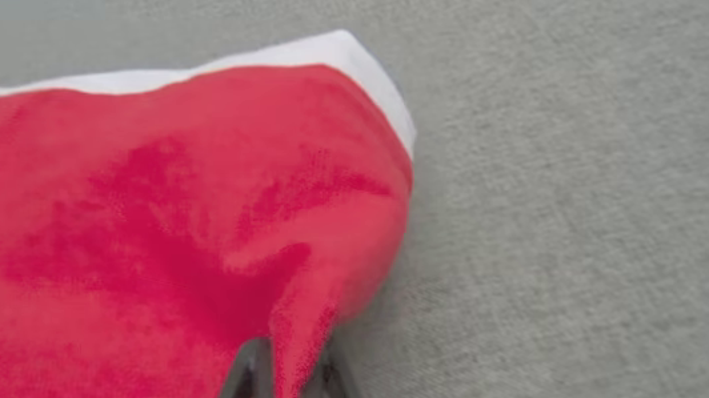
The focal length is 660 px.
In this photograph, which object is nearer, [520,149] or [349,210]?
[349,210]

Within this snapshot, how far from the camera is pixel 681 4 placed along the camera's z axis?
0.674 feet

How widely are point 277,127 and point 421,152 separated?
2.28 inches

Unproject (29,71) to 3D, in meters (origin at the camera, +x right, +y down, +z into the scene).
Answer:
(-0.125, -0.050, 0.248)

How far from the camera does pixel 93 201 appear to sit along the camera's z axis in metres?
0.133

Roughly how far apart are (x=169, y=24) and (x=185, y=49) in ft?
0.082

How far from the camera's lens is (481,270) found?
144 mm

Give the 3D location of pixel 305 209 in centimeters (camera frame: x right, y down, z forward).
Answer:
(-0.9, 0.2, 11.9)

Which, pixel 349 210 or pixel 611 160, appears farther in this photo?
pixel 611 160

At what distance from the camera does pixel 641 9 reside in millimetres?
206

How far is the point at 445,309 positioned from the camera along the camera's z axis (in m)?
0.139

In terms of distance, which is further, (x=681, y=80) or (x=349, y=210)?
(x=681, y=80)

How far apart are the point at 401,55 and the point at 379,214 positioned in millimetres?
102

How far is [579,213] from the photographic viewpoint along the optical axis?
153mm

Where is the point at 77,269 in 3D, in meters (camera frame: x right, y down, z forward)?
(-0.058, 0.014, 0.131)

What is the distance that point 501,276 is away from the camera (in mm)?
143

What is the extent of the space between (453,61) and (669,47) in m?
0.056

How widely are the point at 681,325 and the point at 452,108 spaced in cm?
8.2

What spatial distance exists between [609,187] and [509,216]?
0.077 feet

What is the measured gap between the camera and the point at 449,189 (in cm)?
16.3

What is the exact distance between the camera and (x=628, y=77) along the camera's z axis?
0.604ft
